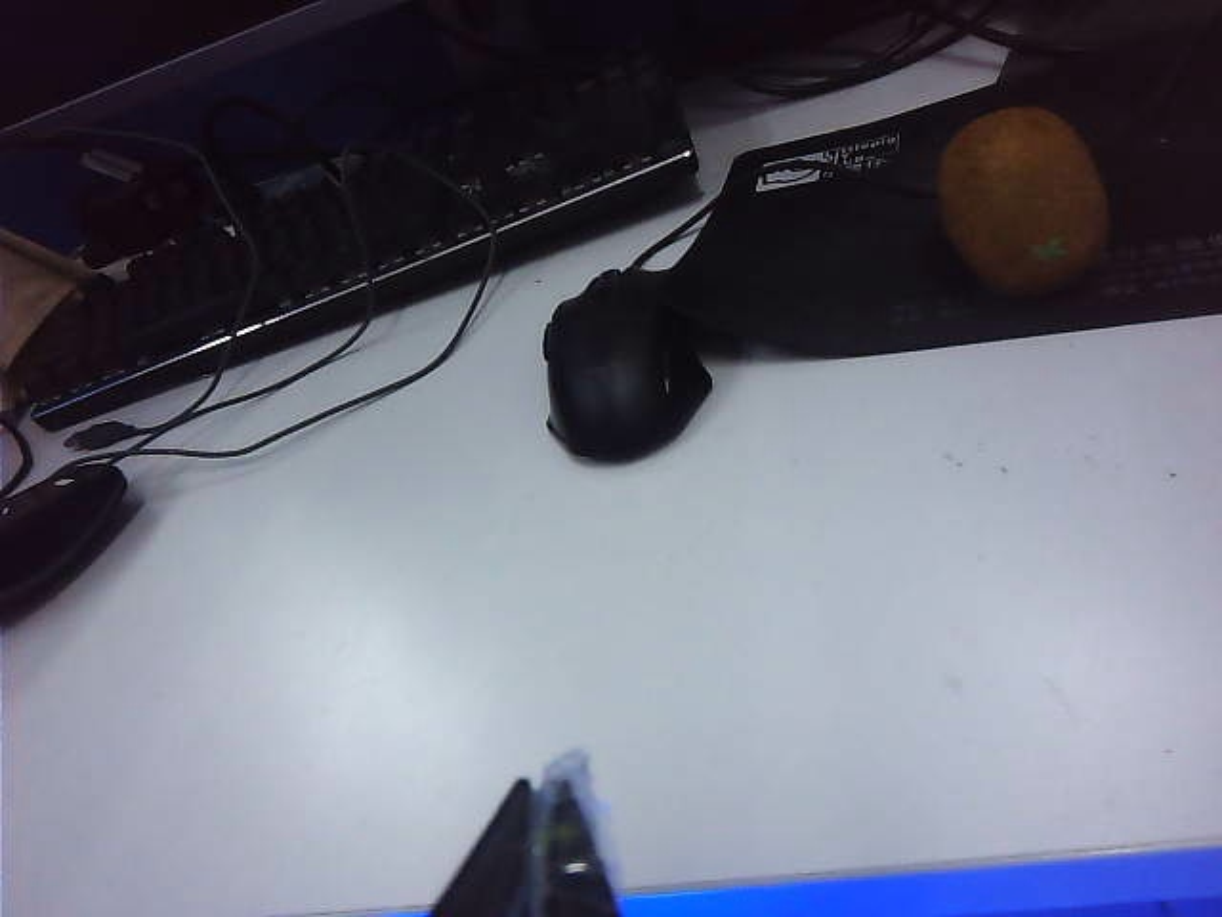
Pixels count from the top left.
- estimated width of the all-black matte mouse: 6 centimeters
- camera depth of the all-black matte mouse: 33 centimeters
